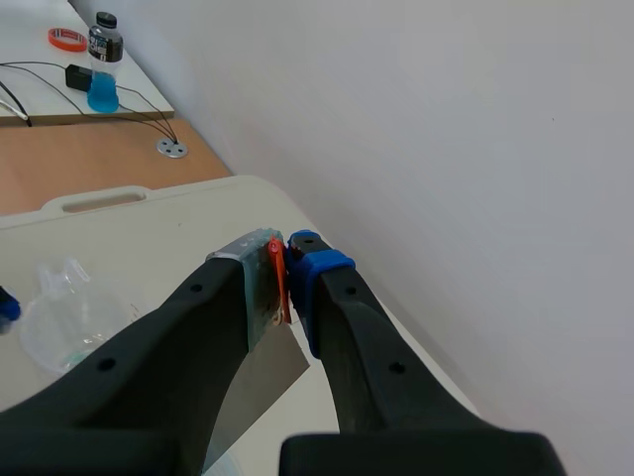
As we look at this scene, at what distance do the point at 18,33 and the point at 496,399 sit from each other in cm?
142.2

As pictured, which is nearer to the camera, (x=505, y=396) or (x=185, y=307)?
(x=185, y=307)

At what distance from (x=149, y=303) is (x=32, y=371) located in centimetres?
12.1

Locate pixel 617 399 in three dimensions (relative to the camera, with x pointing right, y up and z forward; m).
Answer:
(0.406, -0.225, 0.526)

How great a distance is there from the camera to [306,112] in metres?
0.773

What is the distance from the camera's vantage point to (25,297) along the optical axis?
15.11 inches

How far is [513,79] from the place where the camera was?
511mm

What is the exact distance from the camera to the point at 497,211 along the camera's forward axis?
0.571m

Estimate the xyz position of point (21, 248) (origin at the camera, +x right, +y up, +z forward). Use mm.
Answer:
(-327, -14, 415)

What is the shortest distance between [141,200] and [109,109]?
574 millimetres

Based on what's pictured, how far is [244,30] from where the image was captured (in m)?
0.829

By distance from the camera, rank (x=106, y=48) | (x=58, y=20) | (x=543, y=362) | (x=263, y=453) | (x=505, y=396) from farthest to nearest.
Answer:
(x=58, y=20), (x=106, y=48), (x=505, y=396), (x=543, y=362), (x=263, y=453)

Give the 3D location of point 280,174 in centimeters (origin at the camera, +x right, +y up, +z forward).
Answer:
(-9.4, 13.9, 87.4)

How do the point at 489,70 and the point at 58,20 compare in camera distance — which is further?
the point at 58,20

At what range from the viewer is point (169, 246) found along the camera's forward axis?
0.499 metres

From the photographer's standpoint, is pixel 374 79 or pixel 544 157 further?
pixel 374 79

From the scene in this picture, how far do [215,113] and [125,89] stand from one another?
286mm

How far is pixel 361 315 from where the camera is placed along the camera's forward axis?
0.261 feet

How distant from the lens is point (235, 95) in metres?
0.907

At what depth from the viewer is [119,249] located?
46.6cm

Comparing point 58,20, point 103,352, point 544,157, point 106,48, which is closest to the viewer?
point 103,352

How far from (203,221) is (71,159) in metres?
0.475

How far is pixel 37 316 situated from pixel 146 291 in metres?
0.138
